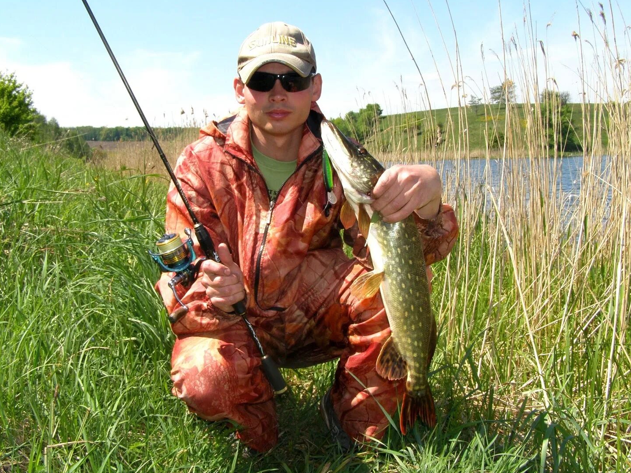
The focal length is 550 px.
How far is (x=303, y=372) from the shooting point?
10.4 feet

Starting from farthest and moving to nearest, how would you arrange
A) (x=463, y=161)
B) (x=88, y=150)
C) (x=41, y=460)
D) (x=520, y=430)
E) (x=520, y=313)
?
1. (x=88, y=150)
2. (x=463, y=161)
3. (x=520, y=313)
4. (x=520, y=430)
5. (x=41, y=460)

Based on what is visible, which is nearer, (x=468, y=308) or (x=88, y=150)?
(x=468, y=308)

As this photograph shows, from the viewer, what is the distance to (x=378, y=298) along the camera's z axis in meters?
2.46

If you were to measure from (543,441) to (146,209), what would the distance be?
2.89 metres

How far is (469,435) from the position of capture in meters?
2.51

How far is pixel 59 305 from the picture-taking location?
2816mm

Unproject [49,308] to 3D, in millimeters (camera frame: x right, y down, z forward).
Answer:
(-1355, 366, 2783)

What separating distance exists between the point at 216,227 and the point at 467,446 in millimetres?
1481

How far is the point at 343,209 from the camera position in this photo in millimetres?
2373

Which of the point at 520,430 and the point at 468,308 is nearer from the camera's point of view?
the point at 520,430

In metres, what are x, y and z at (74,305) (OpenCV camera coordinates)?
(-1.28, 0.37, 2.89)

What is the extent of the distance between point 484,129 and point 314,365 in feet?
5.68

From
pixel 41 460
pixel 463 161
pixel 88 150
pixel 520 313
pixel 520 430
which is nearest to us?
pixel 41 460

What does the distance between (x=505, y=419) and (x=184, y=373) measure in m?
1.39

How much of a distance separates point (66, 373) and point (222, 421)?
700 millimetres

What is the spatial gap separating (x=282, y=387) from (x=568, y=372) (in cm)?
141

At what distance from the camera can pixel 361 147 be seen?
7.64ft

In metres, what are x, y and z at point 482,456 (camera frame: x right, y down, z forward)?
(0.63, 0.83, 2.09)

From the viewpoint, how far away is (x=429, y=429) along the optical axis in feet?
7.95

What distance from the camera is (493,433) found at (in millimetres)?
2482

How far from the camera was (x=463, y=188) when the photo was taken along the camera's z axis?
3.50 meters
